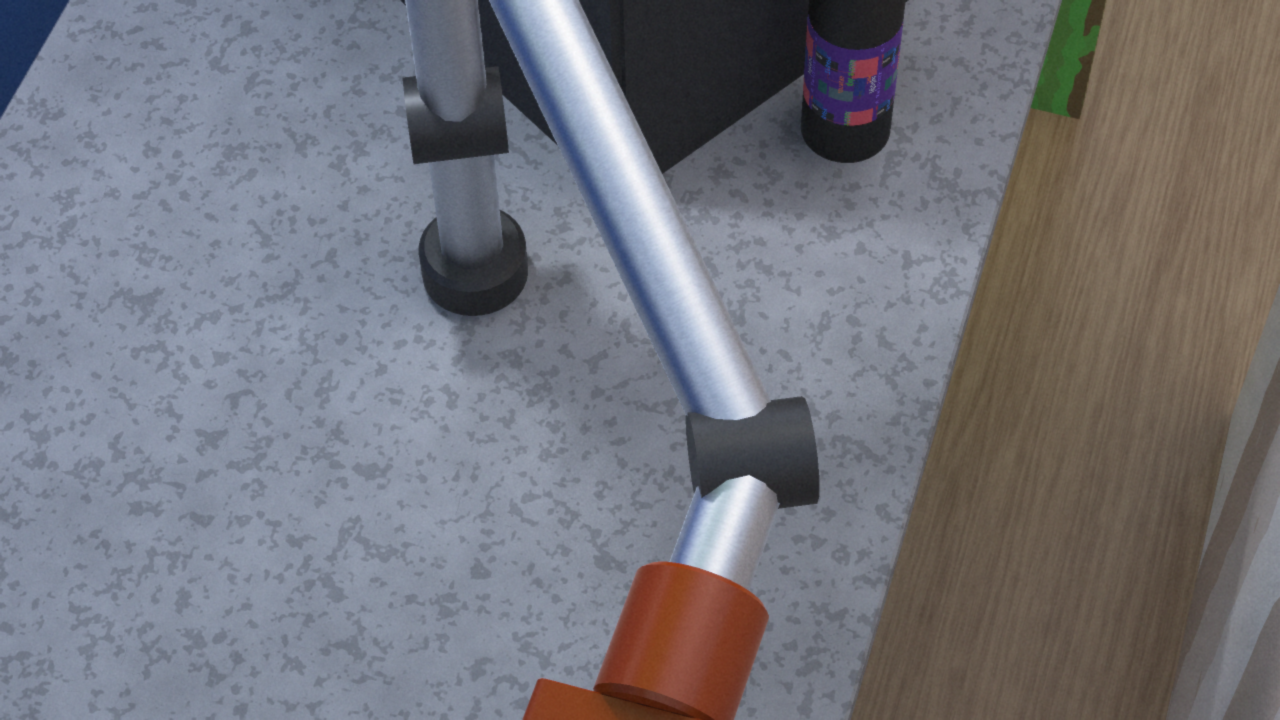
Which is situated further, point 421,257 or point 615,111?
point 421,257

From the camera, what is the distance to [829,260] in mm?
1555

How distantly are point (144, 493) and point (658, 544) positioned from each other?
0.31 metres

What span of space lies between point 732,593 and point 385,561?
39.6 centimetres

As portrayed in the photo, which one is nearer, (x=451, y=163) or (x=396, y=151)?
(x=451, y=163)

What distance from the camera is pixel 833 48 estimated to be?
1506 millimetres

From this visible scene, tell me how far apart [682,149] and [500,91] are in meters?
0.23

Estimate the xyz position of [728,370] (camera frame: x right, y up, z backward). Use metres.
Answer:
(0.042, -0.005, -1.139)

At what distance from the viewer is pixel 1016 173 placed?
8.211ft

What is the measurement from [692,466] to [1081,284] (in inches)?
52.77

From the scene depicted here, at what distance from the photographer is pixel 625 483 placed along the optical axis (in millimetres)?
1468

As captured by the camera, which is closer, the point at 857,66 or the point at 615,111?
the point at 615,111

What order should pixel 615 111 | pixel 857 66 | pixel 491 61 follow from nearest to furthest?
1. pixel 615 111
2. pixel 857 66
3. pixel 491 61

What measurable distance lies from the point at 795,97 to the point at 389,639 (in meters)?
0.47

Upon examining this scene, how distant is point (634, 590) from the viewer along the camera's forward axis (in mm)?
1111

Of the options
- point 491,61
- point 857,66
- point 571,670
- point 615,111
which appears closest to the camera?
point 615,111

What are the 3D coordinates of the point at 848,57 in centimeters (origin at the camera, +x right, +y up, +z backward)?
(13.0, 18.9, -150.8)

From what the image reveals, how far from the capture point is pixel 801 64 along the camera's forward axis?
1.63m

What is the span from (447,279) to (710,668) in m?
0.49

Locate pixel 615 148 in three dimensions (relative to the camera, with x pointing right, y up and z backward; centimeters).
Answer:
(-1.2, 10.1, -115.1)

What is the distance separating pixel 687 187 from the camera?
1.59m

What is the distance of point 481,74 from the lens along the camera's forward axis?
1377mm

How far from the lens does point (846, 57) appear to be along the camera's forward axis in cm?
150.9
